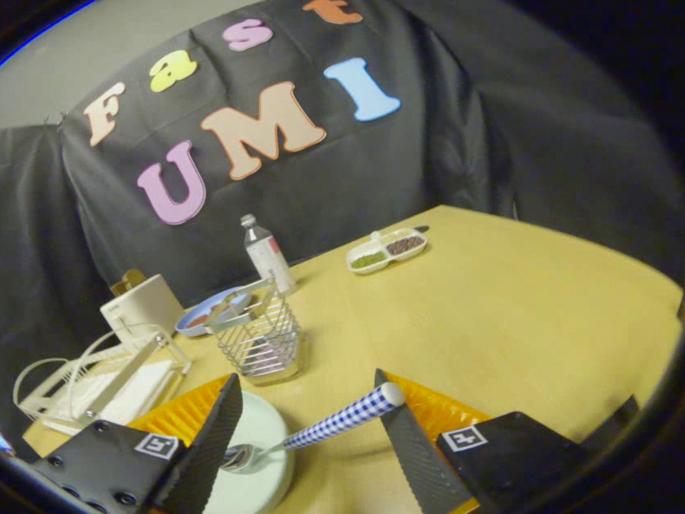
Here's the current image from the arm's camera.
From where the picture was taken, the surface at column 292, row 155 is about 31.5 inches away.
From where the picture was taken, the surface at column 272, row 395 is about 9.2 inches away.
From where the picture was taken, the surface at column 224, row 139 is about 30.1 inches away.
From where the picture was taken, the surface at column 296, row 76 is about 27.8 inches away.
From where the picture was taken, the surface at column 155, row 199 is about 31.6 inches away.
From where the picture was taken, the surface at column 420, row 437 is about 2.6 inches away.
